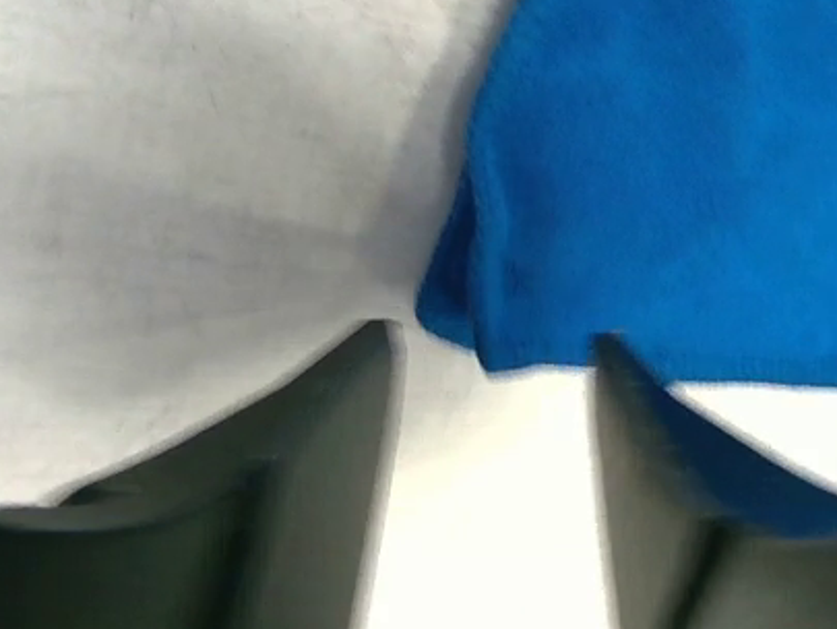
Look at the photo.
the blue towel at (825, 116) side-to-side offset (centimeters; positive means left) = -7.5
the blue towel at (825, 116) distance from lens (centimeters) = 18.7
